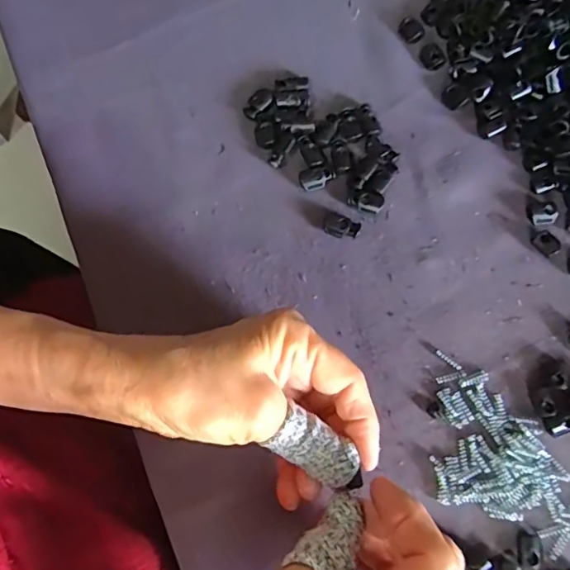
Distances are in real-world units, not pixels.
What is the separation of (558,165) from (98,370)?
10.85 inches

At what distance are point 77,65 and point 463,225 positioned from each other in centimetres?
26.0

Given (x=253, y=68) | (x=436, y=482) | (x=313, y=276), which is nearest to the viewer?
(x=436, y=482)

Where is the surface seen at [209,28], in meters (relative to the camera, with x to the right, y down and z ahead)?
(-0.049, -0.167, 0.348)

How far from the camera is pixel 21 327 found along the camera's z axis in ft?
0.757

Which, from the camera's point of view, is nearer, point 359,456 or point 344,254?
point 359,456

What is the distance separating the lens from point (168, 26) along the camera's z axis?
347 mm

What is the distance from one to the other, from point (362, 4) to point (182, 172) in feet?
0.546

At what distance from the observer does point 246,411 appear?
0.711 ft

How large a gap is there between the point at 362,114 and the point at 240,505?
22.9 centimetres

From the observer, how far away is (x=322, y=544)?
0.213m

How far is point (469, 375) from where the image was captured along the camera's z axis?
11.20 inches

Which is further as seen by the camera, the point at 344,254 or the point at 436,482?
the point at 344,254

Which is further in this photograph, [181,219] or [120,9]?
[120,9]

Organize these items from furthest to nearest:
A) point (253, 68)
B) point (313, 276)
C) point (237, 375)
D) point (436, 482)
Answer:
point (253, 68), point (313, 276), point (436, 482), point (237, 375)

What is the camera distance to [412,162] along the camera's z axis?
317 millimetres

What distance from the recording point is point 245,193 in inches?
12.37

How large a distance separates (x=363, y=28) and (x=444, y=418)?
24.7 cm

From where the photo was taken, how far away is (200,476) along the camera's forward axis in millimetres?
272

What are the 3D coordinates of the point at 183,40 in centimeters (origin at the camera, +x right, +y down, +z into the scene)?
(-6.5, -15.7, 34.4)

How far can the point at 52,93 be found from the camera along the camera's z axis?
337 millimetres

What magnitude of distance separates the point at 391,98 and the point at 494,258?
116 millimetres

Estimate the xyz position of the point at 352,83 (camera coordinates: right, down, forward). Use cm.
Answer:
(4.2, -12.5, 33.1)
